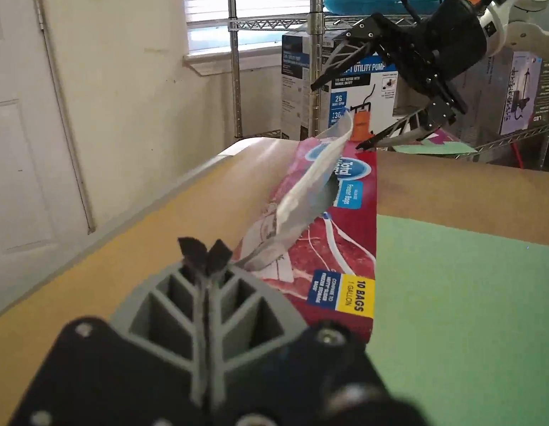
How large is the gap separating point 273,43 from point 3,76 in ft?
2.847

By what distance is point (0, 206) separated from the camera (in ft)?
3.139

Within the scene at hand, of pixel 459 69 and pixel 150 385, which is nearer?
pixel 150 385

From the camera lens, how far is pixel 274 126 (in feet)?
4.166

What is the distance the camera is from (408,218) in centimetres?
37.8

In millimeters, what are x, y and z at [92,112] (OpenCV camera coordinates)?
(-545, -298, 946)

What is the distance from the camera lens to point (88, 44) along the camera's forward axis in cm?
85.2

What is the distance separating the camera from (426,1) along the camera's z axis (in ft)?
3.043

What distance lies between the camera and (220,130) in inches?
46.46

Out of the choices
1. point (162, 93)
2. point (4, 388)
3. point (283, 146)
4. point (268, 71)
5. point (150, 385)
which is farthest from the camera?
point (268, 71)

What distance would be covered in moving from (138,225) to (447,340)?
0.284 metres

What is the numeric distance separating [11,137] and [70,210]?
31.1cm

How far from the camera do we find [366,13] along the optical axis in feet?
3.330

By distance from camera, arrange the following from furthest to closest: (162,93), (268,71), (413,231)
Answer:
(268,71), (162,93), (413,231)

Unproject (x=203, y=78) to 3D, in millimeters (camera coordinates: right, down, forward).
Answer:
(-218, -435, 1064)

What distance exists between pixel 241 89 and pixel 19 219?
880mm

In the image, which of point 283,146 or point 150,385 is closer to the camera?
point 150,385

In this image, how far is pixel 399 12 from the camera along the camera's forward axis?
95.0 cm

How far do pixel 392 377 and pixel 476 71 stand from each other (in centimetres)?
129.4

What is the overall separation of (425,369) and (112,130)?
40.98 inches

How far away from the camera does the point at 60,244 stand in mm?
1115

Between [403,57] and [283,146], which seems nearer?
[403,57]

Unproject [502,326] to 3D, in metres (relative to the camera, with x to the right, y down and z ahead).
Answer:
(0.160, 0.080, 0.245)
